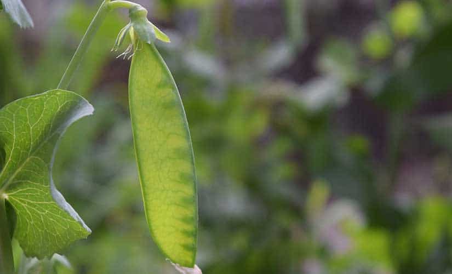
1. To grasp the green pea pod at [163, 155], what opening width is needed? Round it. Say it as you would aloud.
two centimetres
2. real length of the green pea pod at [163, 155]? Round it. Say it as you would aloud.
seven centimetres
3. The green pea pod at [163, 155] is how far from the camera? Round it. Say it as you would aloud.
thirty centimetres
